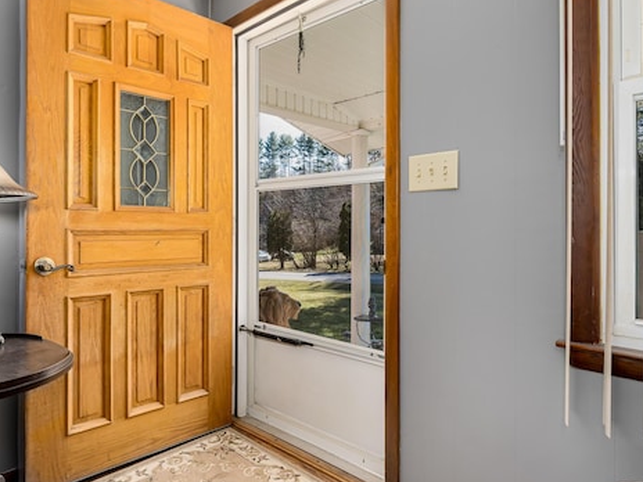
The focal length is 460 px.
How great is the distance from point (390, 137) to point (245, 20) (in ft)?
3.63

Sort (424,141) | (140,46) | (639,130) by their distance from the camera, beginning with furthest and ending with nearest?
(140,46), (424,141), (639,130)

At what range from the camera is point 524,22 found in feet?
4.59

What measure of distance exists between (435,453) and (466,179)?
0.93 m

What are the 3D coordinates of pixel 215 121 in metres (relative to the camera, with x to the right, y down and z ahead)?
(-0.53, -0.59, 2.22)

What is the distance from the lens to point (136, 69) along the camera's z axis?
1922mm

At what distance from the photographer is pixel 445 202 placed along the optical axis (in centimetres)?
158

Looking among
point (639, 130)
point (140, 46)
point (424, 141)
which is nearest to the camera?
point (639, 130)

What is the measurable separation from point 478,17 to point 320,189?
971 millimetres

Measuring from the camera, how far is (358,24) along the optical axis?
201cm

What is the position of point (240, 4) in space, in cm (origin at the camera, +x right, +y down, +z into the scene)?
(-41, -119, 229)

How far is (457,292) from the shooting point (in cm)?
156

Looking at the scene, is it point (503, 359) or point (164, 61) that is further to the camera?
point (164, 61)

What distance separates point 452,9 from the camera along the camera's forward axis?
1.54 meters

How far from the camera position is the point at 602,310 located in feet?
4.31

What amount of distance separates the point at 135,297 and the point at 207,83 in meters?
1.07

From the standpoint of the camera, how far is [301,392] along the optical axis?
7.43 ft

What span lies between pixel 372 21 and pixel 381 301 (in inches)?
46.8

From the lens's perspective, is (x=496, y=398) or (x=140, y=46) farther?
(x=140, y=46)

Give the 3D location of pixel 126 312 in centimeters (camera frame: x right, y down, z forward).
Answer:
(-84, 31, 192)

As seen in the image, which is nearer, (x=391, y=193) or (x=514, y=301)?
(x=514, y=301)

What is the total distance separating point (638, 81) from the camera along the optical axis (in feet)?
4.23

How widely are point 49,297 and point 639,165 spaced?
1.97m
